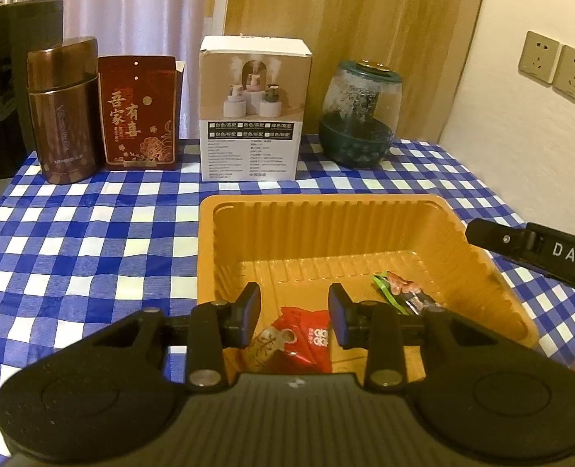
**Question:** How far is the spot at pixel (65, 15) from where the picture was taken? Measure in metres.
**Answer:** approx. 0.790 m

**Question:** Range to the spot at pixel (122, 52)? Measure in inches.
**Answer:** approx. 39.7 in

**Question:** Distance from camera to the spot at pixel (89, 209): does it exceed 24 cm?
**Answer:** yep

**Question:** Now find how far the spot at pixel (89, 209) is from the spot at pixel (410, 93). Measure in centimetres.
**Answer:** approx. 61.1 cm

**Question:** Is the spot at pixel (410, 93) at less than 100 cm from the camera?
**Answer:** yep

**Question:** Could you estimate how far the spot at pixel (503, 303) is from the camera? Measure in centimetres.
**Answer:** approx. 23.6 cm

